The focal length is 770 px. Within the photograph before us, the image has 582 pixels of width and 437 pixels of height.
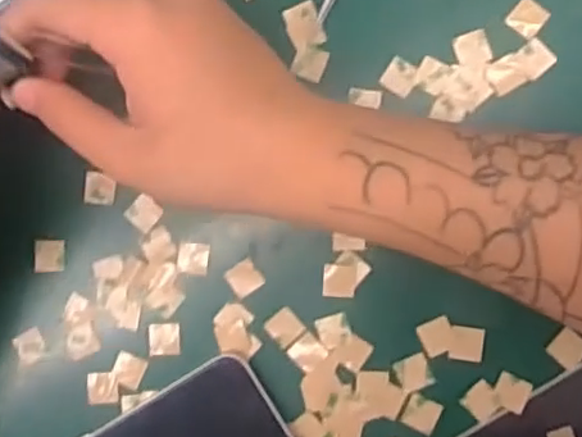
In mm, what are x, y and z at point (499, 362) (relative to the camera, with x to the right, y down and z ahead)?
(98, 68, 366)

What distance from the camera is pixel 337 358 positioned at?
373mm

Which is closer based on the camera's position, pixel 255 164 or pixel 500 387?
pixel 255 164

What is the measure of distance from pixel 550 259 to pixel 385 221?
6.4 cm

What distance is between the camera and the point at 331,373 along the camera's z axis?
373mm

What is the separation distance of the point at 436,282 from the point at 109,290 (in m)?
0.161

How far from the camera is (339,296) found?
372 millimetres

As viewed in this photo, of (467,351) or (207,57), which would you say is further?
(467,351)

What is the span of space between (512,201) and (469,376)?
11.4 centimetres

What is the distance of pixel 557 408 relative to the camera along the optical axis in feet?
1.516

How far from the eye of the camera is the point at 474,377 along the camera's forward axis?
367 millimetres

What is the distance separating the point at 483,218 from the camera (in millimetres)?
289

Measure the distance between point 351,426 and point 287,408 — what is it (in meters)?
0.032

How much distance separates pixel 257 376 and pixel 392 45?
0.172 meters

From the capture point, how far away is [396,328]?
1.208 feet

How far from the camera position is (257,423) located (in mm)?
373

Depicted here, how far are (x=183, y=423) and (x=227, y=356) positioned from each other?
0.131 ft

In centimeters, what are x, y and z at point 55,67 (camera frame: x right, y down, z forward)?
(-9.8, -6.3, 31.9)

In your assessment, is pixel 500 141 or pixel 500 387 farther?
pixel 500 387

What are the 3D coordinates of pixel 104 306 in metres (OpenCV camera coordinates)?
(-0.093, 0.044, 0.386)

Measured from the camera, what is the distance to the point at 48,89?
0.991ft
